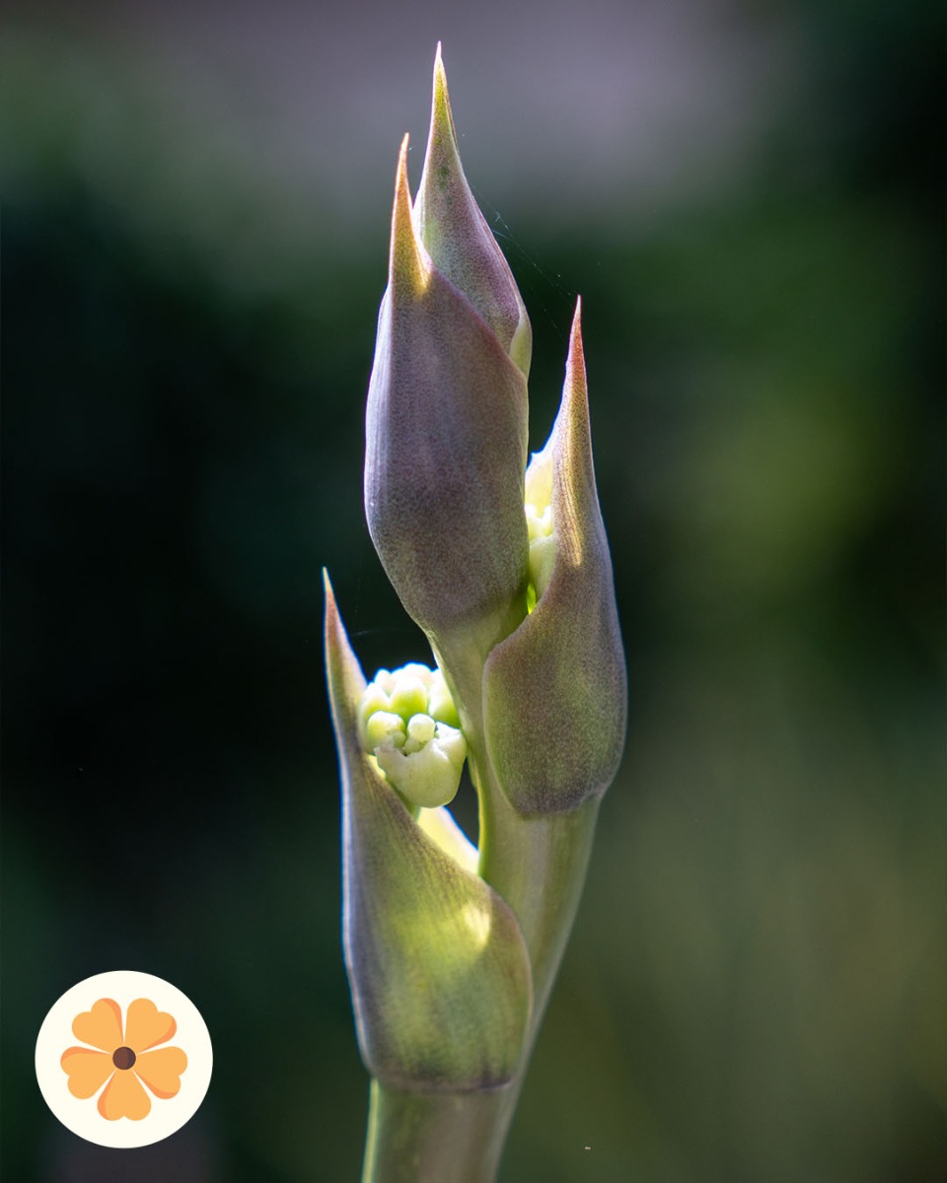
From the look of it, the white flower cluster at (x=413, y=733) is 0.19 m from the camera.
The spot at pixel (x=536, y=946) lies at roughly 0.20 m from the camera.
The z-distance from the camera to the agave flower bud at (x=450, y=414) is 0.18 m.
